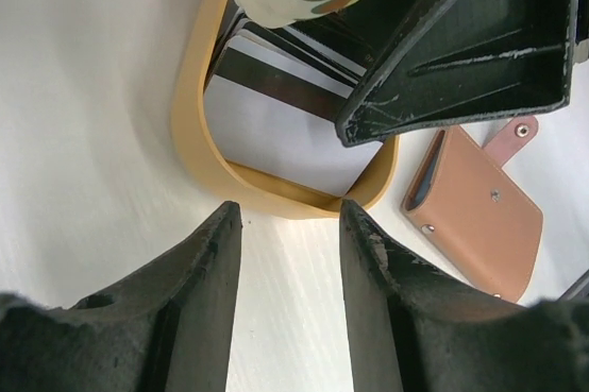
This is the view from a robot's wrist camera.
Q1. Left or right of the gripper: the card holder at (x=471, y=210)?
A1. Right

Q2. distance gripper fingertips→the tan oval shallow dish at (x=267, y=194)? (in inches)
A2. Around 1.2 in

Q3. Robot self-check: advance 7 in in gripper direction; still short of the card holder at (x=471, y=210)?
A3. Nope

